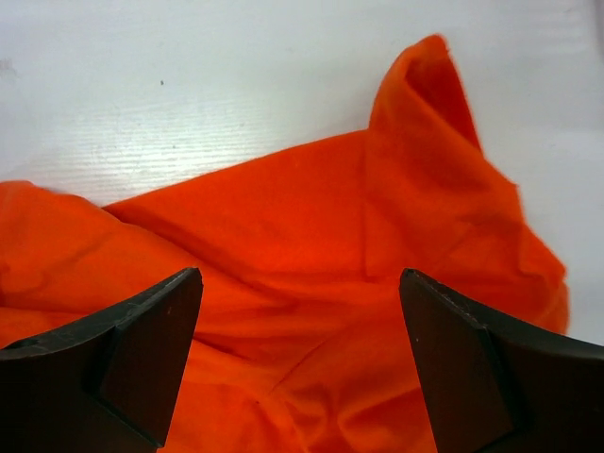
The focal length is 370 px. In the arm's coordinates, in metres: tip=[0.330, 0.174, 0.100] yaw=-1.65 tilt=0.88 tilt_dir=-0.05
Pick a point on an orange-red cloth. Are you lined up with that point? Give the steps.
Orange-red cloth: at (300, 236)
Going straight down, the gripper lands at: (306, 260)
Offset right in the image ≈ -0.003 m
Offset up in the image ≈ 0.016 m
Image right, in the arm's axes = (cos(yaw), sin(yaw)) = (cos(-1.65), sin(-1.65)) = (-0.079, -0.997)
Image up, in the arm's axes = (-sin(yaw), cos(yaw)) = (0.997, -0.079)
Move = offset right · image right + offset up · image up = -0.003 · (-0.079, -0.997) + 0.016 · (0.997, -0.079) = (0.016, 0.002) m
Target = tip + move = (0.330, 0.174) + (0.016, 0.002) = (0.346, 0.176) m
Distance to move = √(0.016² + 0.002²) = 0.016 m
Lined up (within 0.02 m)? 0.016 < 0.02, so yes
